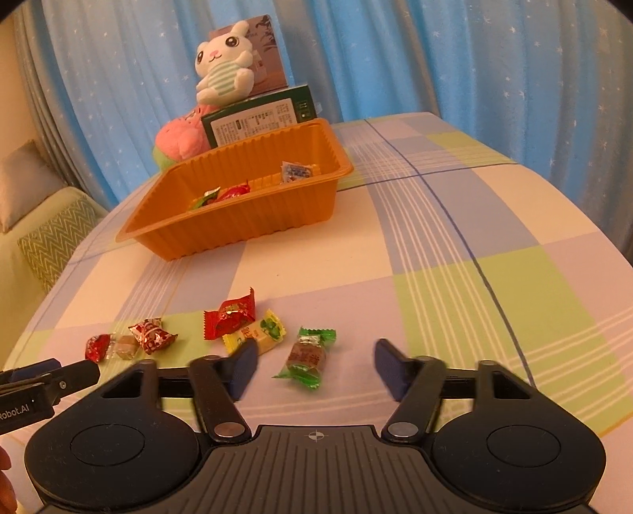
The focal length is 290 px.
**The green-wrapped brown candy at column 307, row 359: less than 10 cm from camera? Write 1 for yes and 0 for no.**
0

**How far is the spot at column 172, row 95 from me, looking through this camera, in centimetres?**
76.5 cm or so.

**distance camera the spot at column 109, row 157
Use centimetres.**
It's about 105.5 cm away.

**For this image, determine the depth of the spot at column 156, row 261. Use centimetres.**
I'd say 34.6 cm.

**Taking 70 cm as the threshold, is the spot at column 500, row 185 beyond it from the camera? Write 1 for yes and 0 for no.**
0

